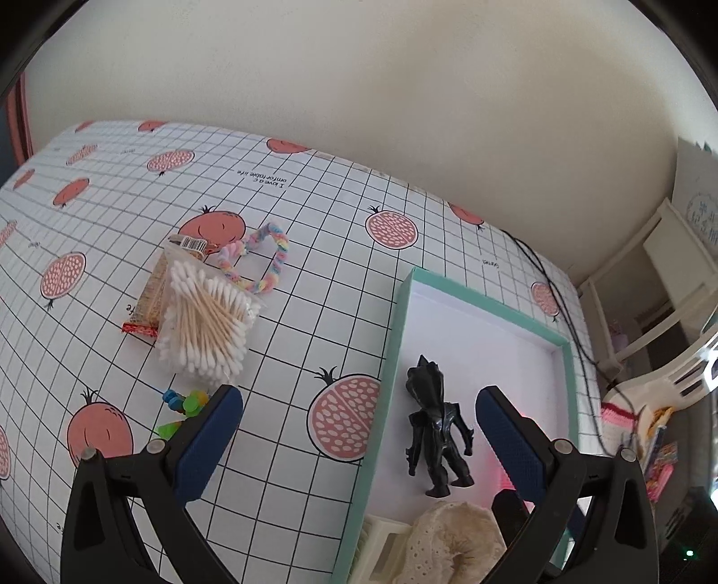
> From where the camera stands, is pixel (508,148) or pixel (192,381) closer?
pixel (192,381)
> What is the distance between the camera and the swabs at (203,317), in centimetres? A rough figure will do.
16 centimeters
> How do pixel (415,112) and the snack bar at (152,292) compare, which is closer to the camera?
the snack bar at (152,292)
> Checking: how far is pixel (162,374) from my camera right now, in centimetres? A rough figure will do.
16 centimeters
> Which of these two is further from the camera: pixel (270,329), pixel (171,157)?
pixel (171,157)
